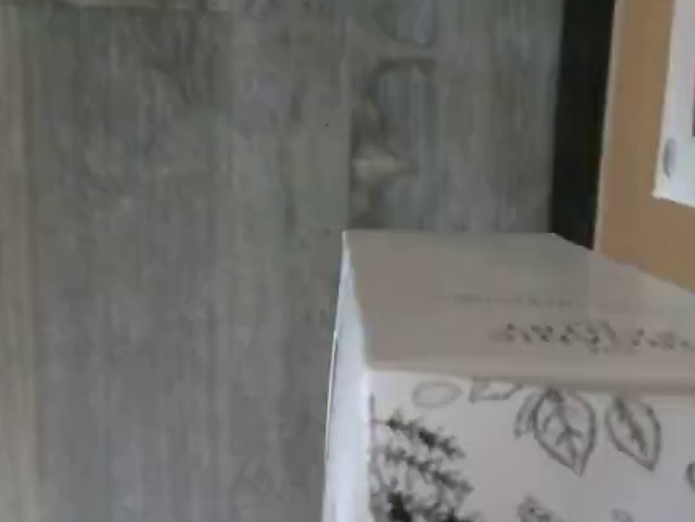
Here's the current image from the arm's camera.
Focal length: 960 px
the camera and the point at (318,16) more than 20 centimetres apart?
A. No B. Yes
B. Yes
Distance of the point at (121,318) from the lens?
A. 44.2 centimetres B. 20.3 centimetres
A. 44.2 centimetres
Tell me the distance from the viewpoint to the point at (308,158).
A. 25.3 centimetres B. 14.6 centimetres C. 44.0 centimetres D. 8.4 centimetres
C. 44.0 centimetres
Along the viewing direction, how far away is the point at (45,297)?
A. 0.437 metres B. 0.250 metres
A. 0.437 metres
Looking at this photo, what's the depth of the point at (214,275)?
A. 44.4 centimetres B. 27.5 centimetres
A. 44.4 centimetres
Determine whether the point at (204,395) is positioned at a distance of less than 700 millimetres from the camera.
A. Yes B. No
A. Yes
